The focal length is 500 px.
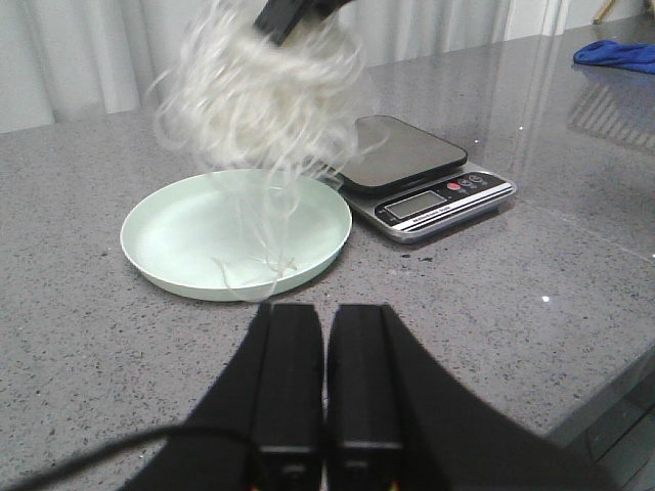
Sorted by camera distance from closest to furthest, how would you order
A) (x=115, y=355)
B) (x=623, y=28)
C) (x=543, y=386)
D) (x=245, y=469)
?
(x=245, y=469)
(x=543, y=386)
(x=115, y=355)
(x=623, y=28)

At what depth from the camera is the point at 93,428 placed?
0.269m

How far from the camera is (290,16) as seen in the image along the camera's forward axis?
1.041 ft

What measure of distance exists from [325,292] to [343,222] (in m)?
0.073

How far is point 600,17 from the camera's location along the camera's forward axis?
127.9 centimetres

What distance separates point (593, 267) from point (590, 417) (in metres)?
0.138

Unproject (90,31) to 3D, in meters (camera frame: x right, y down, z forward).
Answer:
(-0.302, -0.244, 0.643)

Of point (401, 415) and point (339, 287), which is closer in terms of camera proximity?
point (401, 415)

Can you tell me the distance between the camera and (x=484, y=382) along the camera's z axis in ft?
0.963

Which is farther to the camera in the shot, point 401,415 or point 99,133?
point 99,133

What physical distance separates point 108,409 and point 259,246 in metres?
0.163

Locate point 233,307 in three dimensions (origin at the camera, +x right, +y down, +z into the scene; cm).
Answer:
(-6.6, 5.9, 34.9)

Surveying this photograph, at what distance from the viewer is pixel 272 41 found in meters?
0.323

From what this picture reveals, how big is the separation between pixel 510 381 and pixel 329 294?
131mm

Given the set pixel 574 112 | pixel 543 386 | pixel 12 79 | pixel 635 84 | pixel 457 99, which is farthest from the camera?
pixel 635 84

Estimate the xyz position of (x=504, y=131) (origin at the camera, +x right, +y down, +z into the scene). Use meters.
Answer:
(0.221, -0.115, 0.636)

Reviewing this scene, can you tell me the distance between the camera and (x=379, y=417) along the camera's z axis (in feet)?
0.268

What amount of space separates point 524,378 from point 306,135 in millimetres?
204

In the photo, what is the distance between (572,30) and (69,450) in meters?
1.298

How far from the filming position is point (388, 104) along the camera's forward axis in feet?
2.391

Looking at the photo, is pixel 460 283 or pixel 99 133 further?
pixel 99 133

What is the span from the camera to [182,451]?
0.067 meters

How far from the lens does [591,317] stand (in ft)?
1.117
